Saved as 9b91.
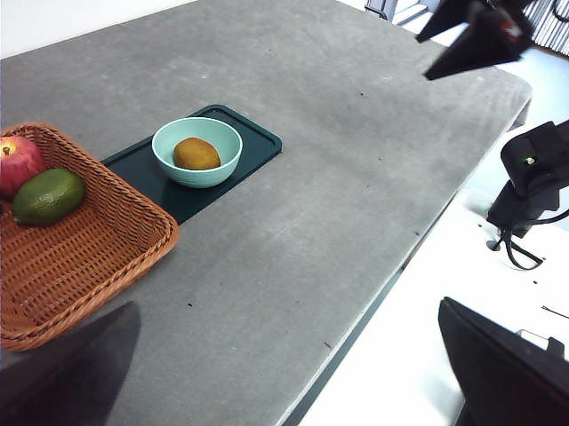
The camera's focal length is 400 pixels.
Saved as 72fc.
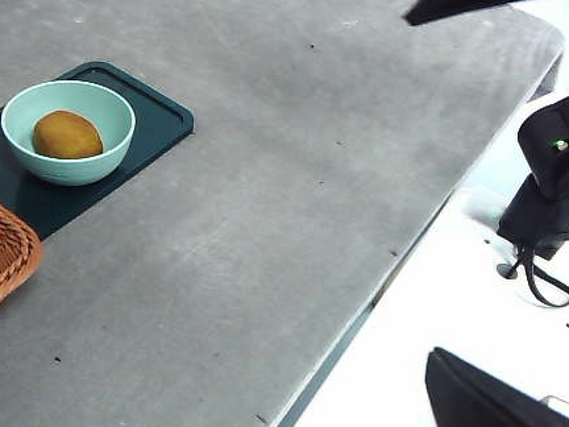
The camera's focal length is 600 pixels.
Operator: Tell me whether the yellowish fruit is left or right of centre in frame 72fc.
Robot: left
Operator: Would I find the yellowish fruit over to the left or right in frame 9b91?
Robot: left
